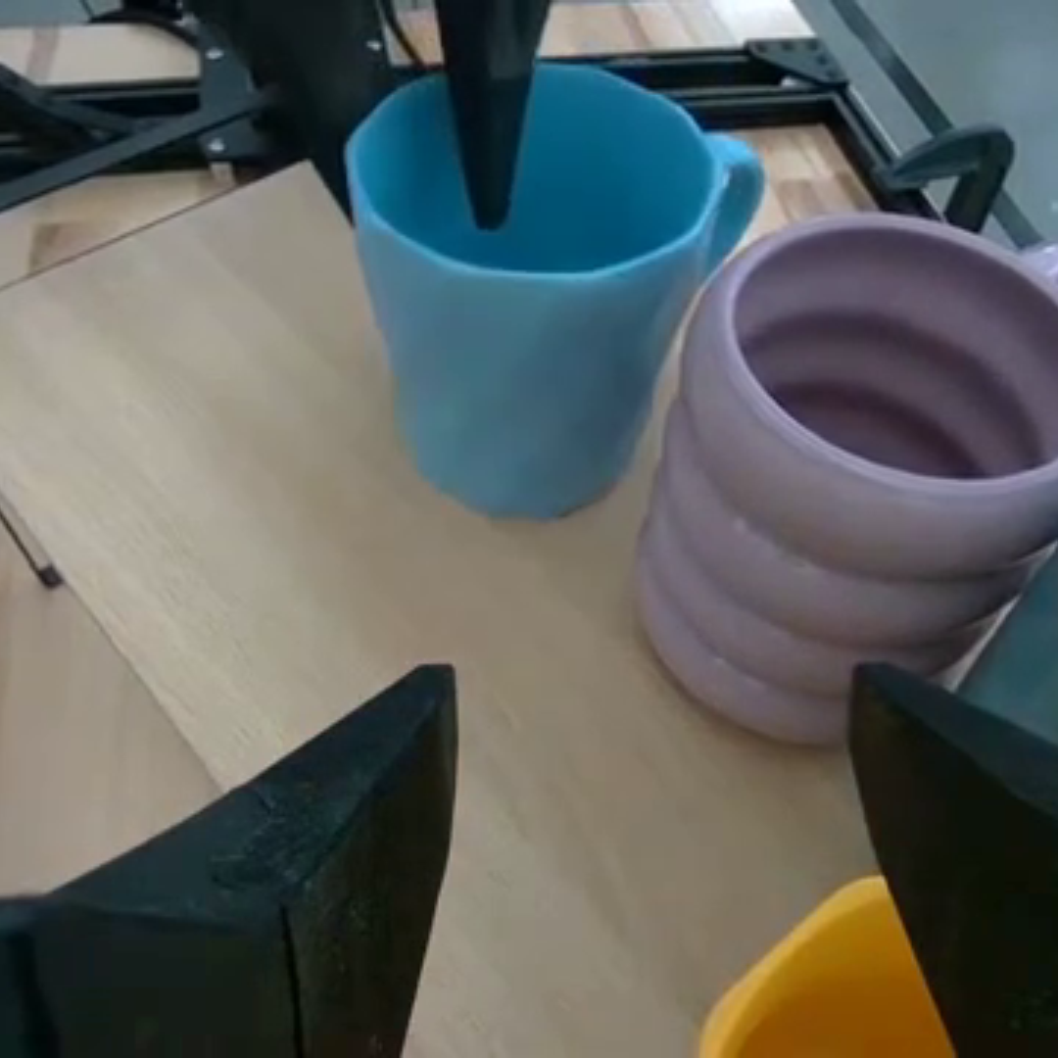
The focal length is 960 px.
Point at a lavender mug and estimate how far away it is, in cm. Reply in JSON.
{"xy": [891, 421], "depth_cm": 23.7}
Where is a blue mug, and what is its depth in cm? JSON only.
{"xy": [527, 310], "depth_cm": 21.1}
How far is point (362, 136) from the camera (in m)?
0.224
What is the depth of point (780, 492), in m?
0.177
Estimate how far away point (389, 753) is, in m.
0.080
